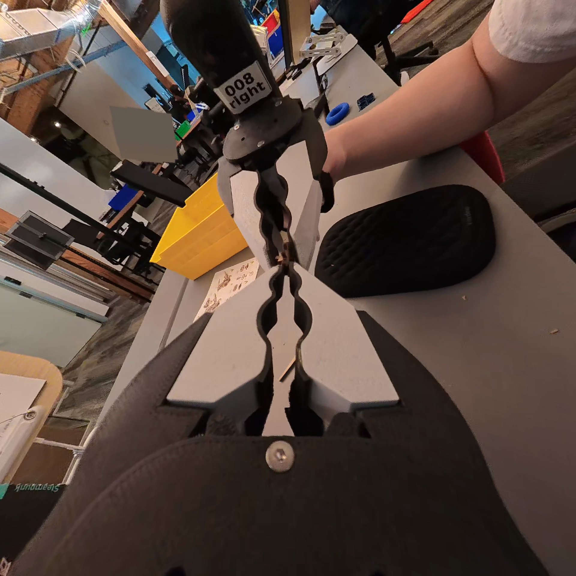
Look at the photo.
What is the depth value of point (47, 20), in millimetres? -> 3463 millimetres from the camera.
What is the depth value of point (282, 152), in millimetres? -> 190 millimetres from the camera.
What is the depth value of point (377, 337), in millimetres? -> 84 millimetres from the camera.
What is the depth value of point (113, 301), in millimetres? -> 4049 millimetres from the camera.
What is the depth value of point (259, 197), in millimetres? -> 184 millimetres from the camera.
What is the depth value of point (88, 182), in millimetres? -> 4768 millimetres from the camera.
